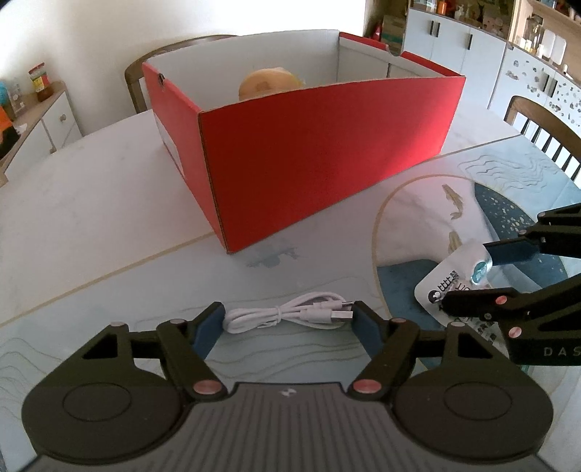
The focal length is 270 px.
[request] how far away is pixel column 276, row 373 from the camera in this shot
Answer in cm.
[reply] About 14 cm.
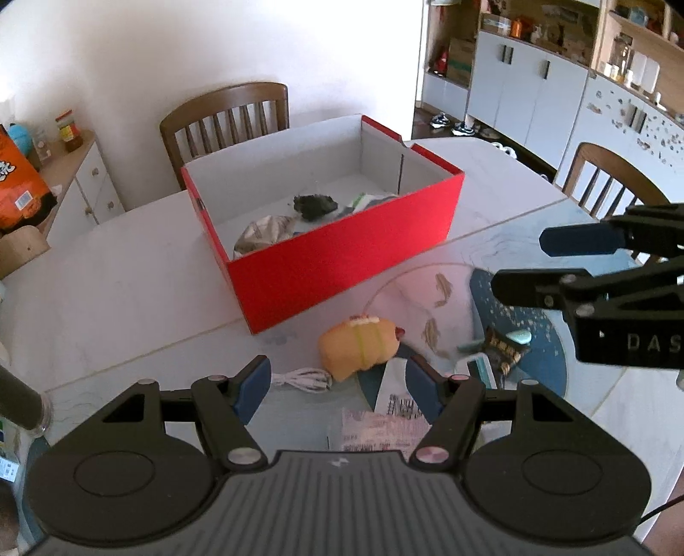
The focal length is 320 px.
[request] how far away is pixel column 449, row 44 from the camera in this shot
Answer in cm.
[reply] About 210 cm.
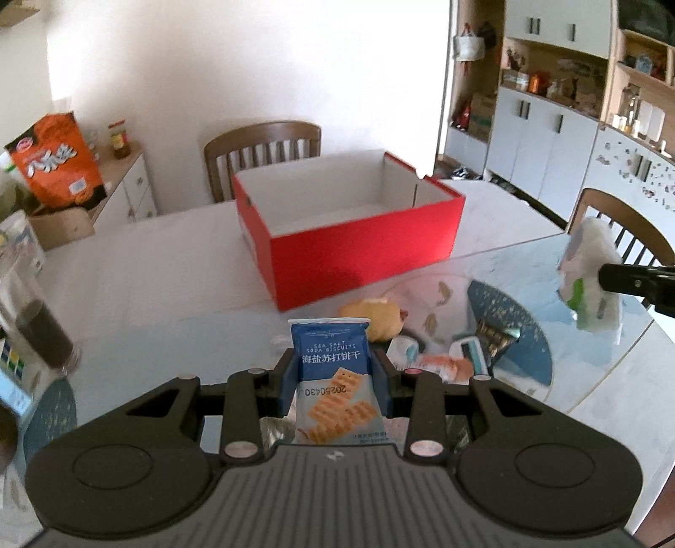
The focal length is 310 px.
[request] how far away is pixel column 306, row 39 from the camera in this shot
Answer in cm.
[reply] About 92 cm.
